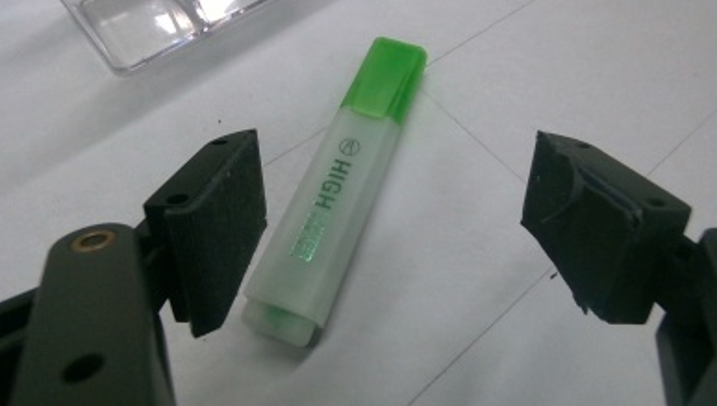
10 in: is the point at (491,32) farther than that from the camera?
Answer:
nope
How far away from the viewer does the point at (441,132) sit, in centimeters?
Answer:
15.7 cm
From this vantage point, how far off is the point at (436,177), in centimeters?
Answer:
14.8 cm
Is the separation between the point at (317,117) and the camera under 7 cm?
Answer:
nope
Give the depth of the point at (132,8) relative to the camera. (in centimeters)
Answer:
19.0 cm
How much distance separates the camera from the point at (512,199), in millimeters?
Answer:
144 mm
